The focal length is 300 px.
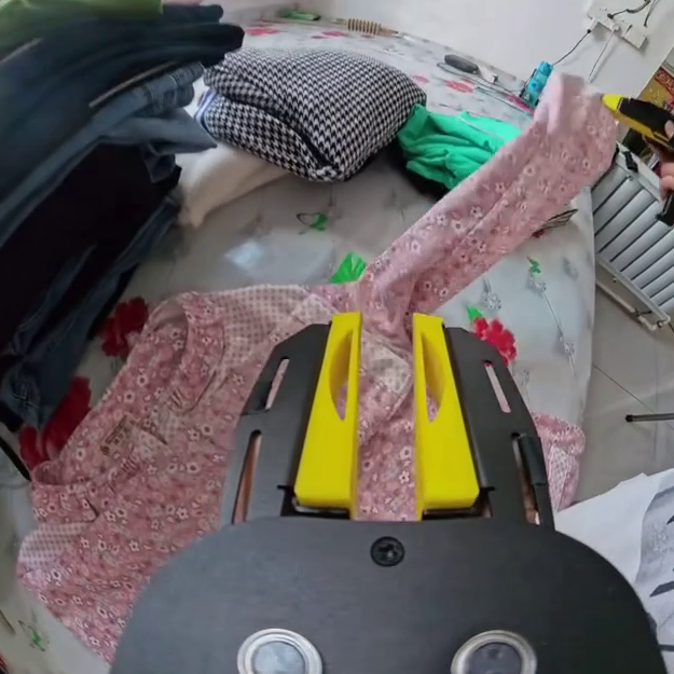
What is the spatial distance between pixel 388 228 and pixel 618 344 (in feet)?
8.322

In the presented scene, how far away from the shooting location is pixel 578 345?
472mm

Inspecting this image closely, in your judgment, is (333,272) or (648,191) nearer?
(333,272)

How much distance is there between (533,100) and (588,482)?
2281mm

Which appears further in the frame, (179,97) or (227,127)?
(227,127)

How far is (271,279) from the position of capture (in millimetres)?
465

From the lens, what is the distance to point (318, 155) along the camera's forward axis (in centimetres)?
43.2

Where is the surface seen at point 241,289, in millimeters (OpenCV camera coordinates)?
(-133, -63, 408)

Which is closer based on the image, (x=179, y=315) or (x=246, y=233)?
(x=179, y=315)

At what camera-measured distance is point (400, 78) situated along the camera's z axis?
0.472 meters

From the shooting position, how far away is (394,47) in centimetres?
115.0

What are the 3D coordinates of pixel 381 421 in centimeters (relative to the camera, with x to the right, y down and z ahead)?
(5.3, 10.5, 36.9)

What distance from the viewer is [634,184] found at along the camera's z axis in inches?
48.87

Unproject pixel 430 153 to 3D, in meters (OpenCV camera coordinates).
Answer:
(0.175, -0.366, 0.516)

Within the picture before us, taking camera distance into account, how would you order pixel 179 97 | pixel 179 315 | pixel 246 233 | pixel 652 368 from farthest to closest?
pixel 652 368 → pixel 246 233 → pixel 179 315 → pixel 179 97

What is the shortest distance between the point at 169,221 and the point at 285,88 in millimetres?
286

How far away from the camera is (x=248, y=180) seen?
0.495 m

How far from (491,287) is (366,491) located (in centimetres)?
40.7

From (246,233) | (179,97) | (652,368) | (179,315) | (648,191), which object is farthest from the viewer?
(652,368)

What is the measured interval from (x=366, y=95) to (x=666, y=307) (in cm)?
326.8

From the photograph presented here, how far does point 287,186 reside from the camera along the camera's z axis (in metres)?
0.555

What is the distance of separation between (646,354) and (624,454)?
1.111m

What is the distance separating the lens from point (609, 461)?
135.8cm
